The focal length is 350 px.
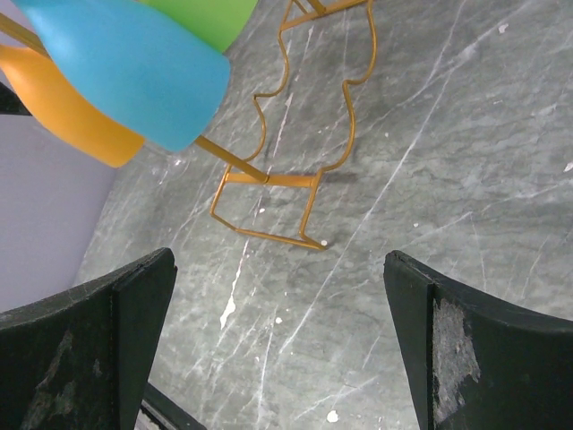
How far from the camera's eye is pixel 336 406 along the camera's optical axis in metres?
0.301

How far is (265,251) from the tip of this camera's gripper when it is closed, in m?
0.274

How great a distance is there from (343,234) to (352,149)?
3.89 inches

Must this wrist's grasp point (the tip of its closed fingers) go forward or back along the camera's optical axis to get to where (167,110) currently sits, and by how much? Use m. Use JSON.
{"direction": "forward", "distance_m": 0.079}

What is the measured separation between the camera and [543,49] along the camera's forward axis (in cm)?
29.7

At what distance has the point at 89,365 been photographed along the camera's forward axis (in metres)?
0.084

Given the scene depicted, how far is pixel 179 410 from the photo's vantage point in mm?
422

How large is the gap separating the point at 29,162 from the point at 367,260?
2.405 feet

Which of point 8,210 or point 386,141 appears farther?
point 8,210

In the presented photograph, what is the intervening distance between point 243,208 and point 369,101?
20.9 centimetres

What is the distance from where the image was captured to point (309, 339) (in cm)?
34.1

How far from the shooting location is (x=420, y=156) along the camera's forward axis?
335 millimetres

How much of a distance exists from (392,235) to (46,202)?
74.0 cm

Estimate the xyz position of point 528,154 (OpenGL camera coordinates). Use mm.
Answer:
(186, 46, -276)

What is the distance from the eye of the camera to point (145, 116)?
22.9cm

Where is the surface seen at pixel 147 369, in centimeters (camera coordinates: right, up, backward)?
(-5.0, -5.4, -11.9)

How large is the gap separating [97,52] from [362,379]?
0.304 metres

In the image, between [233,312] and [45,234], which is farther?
[45,234]

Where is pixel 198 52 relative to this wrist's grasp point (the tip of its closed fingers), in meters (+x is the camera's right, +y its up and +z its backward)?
(-0.058, 0.120, -0.077)

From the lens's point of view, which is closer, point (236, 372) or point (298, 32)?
point (236, 372)

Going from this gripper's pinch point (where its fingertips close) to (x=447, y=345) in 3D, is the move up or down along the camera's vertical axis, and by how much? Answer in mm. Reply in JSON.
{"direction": "down", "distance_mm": 18}

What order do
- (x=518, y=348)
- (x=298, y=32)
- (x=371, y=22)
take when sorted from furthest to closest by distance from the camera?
(x=298, y=32), (x=371, y=22), (x=518, y=348)

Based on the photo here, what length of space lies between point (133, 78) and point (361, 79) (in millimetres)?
276

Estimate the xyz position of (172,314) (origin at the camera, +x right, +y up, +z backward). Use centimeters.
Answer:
(-16.9, -14.3, -49.0)

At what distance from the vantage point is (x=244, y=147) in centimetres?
52.1

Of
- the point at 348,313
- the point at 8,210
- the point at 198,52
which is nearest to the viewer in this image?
the point at 198,52

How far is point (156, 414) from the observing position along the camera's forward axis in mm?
446
